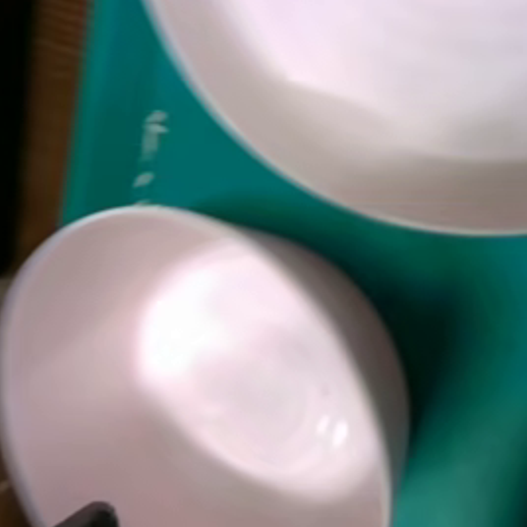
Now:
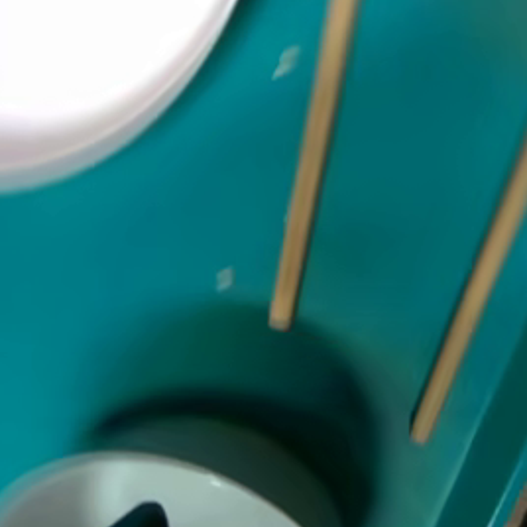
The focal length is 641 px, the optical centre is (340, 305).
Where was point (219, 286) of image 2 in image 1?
out of view
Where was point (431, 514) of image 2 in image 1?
out of view
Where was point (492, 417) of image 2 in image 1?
out of view
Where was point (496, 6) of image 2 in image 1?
out of view
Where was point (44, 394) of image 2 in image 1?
[466, 453]
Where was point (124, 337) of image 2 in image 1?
out of view
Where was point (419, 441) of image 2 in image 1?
out of view
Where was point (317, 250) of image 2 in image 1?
out of view
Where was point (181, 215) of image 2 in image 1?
out of view
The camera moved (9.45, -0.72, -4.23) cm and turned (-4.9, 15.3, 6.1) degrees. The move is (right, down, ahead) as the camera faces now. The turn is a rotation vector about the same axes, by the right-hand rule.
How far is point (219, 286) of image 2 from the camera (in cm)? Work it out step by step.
In image 1: out of view, so can't triangulate
Depth by eye: about 20.0 cm
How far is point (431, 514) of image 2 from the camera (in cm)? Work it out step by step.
In image 1: out of view, so can't triangulate
Depth by eye: about 21.6 cm
